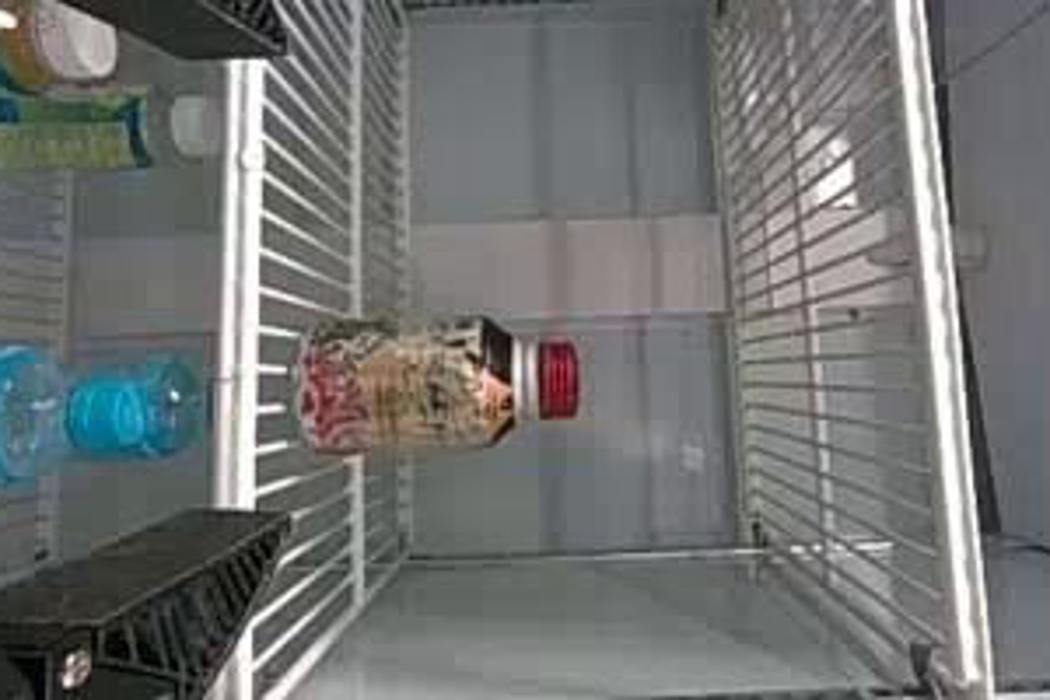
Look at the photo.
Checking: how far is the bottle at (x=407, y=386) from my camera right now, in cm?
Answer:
Around 34.3cm
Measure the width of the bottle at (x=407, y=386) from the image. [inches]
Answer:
Around 2.2in
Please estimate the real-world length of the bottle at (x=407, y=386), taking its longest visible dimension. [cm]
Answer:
Around 13.0cm
